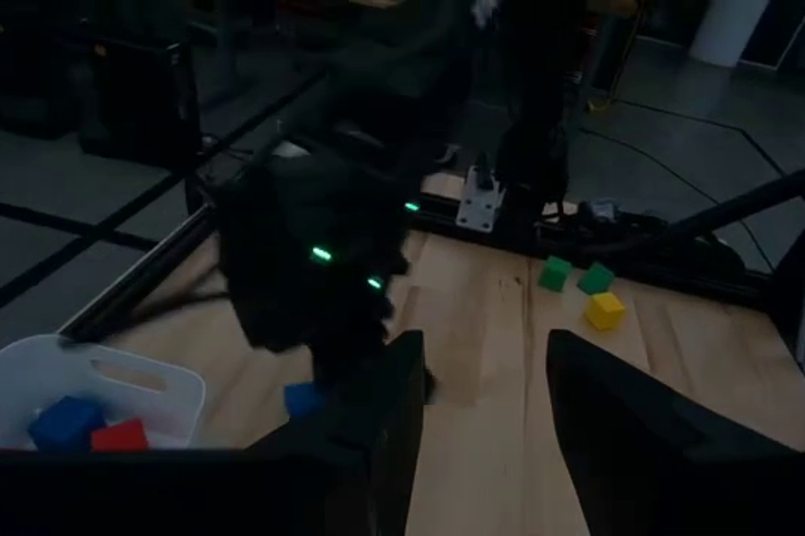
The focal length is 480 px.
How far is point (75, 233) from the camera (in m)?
1.793
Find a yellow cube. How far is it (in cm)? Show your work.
Location: (604, 307)
Endpoints: (591, 297), (618, 324)
Size in the image = √((618 - 591)² + (324 - 297)²) = 38 px
Real size ≈ 4.2 cm
Distance from the camera = focal length × real size / size in the image = 480 × 4.2 / 38 = 53.1 cm
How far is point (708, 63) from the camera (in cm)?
514.7
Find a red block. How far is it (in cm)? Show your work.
Location: (121, 434)
Endpoints: (91, 437), (144, 435)
Size in the image = √((144 - 91)² + (437 - 435)²) = 53 px
Real size ≈ 3.5 cm
Distance from the camera = focal length × real size / size in the image = 480 × 3.5 / 53 = 31.7 cm
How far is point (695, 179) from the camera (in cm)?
317.4
